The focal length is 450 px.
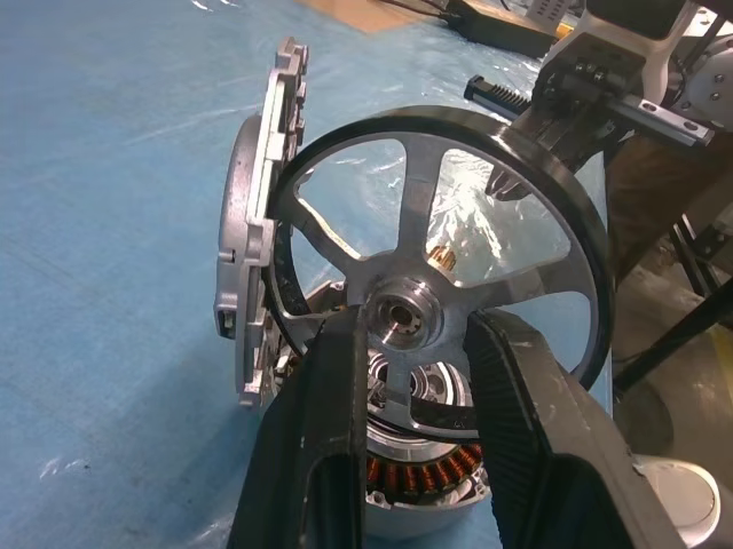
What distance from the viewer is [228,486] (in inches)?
5.68

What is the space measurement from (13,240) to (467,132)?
0.201 metres

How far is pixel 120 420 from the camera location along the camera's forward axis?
14.9 cm

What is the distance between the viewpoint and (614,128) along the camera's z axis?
0.214 m

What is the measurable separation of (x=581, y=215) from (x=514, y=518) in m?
0.053

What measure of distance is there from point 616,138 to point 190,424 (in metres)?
0.229

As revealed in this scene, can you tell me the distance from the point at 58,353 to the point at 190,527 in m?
0.080

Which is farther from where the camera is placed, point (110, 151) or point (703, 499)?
point (703, 499)

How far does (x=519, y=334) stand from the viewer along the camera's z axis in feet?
0.263

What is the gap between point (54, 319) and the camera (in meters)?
0.168

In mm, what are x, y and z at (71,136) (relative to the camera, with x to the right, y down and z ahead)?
(-169, -81, 252)

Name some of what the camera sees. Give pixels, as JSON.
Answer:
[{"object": "dark spoked rotor wheel", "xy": [441, 257]}]

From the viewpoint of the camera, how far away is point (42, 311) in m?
0.169

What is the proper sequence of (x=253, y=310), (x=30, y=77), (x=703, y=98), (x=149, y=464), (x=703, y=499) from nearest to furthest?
1. (x=253, y=310)
2. (x=149, y=464)
3. (x=703, y=98)
4. (x=30, y=77)
5. (x=703, y=499)

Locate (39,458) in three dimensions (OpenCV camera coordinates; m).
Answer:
(-0.100, 0.055, 0.134)

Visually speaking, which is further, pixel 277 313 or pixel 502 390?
pixel 277 313

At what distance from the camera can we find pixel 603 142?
0.707ft

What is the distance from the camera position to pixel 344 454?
0.190ft
